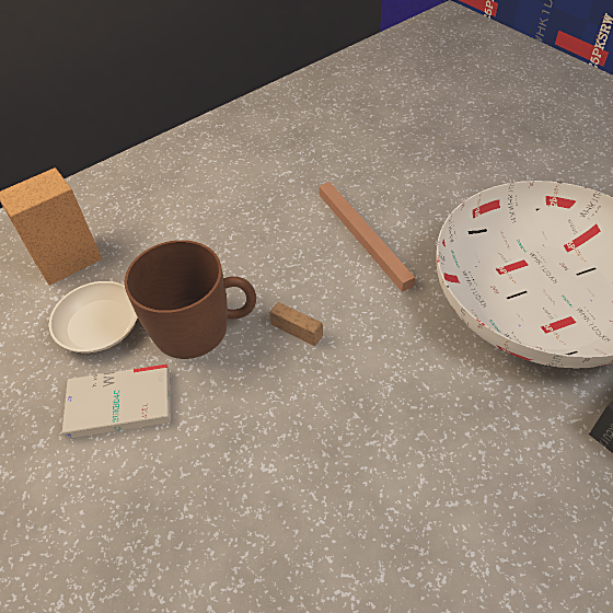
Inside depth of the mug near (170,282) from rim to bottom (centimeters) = 8
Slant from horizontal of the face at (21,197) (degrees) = 0
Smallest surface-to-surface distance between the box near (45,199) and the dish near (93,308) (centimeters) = 4
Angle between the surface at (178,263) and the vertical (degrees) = 3
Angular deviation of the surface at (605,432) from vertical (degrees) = 0
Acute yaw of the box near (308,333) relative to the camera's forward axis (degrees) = 54
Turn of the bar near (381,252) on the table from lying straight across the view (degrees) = 62
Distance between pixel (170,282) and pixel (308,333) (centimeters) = 15
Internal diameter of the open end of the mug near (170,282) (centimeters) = 9
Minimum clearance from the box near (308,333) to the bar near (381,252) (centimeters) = 10
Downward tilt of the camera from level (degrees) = 51
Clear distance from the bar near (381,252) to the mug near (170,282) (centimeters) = 15
